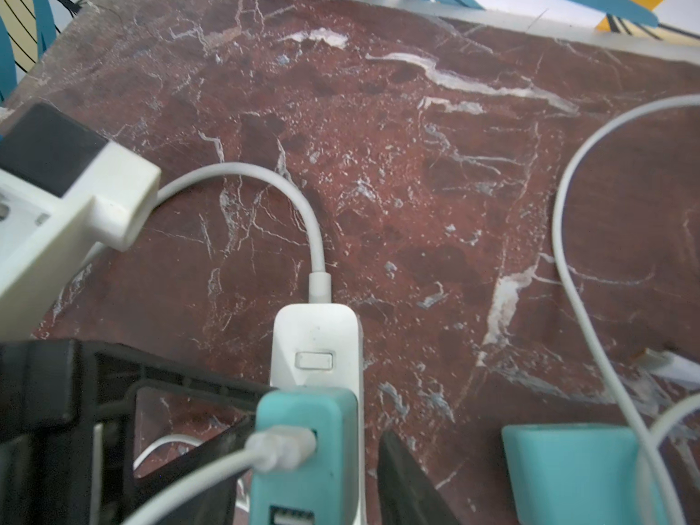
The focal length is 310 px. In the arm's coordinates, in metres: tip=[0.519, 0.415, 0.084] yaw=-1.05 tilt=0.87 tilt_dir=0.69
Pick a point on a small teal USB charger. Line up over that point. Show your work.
Small teal USB charger: at (301, 475)
Where the gripper would land: (306, 445)
Error right in the picture ≈ 0.000 m
Error up in the picture ≈ -0.007 m
Picture right, in the arm's axes = (cos(yaw), sin(yaw)) = (cos(-1.05), sin(-1.05)) = (0.498, -0.867)
Picture up, in the arm's axes = (-sin(yaw), cos(yaw)) = (0.867, 0.498)
Move = error right · picture right + error up · picture up = 0.000 · (0.498, -0.867) + (-0.007) · (0.867, 0.498) = (-0.006, -0.003) m
Target = tip + move = (0.519, 0.415) + (-0.006, -0.003) = (0.513, 0.412) m
Distance to move = √((-0.006)² + (-0.003)²) = 0.007 m
Lined up to begin with (within 0.02 m)? 0.007 < 0.02, so yes
